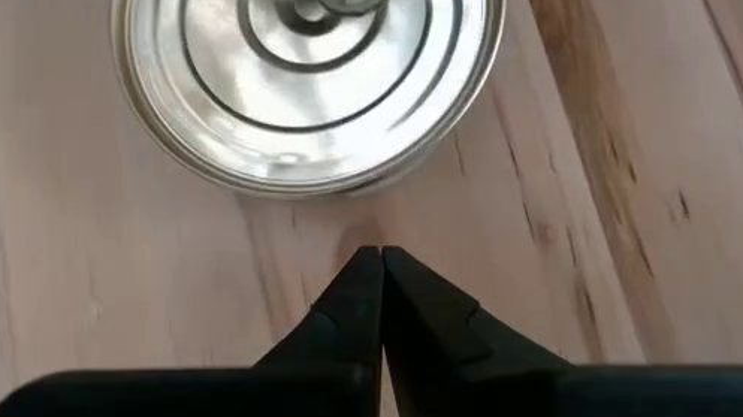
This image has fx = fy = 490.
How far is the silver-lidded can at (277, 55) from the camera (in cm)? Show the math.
Physical size ~ 8.9 cm
Edges: (115, 55), (494, 55)
Size in the image = 494 - 115 = 379 px
Distance from the camera = focal length * physical size / size in the image = 490 * 8.9 / 379 = 11.5 cm
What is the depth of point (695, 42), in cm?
13.2
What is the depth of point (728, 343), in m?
0.121
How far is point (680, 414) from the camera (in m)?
0.035
